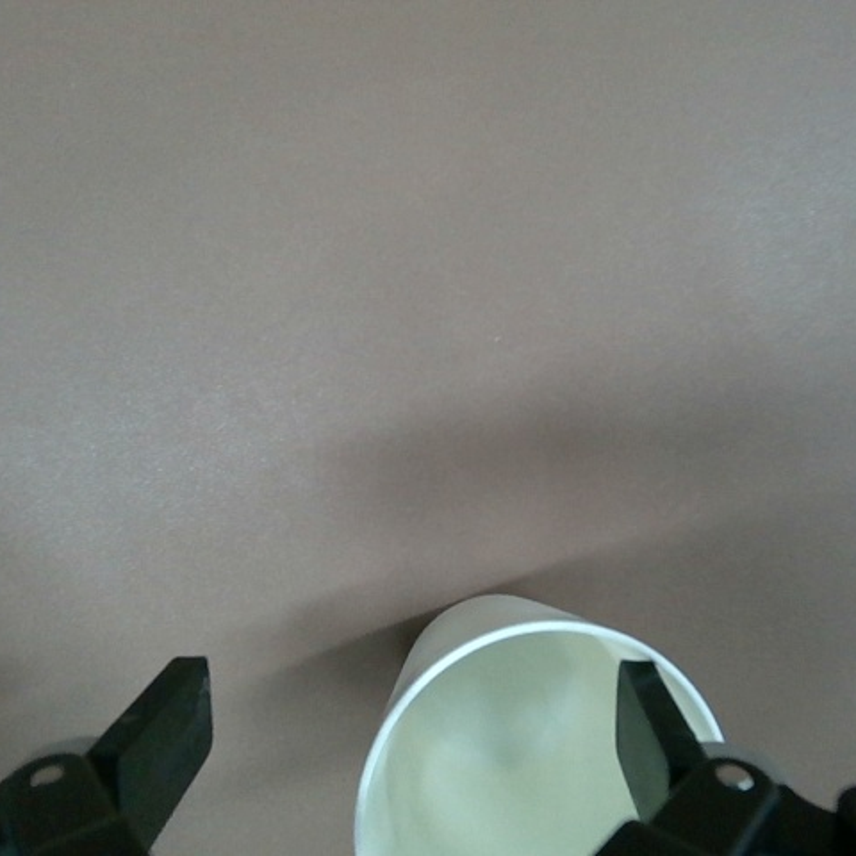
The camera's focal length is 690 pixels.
> Fingertips: closer than 5 in to the cup? Yes or no?
Yes
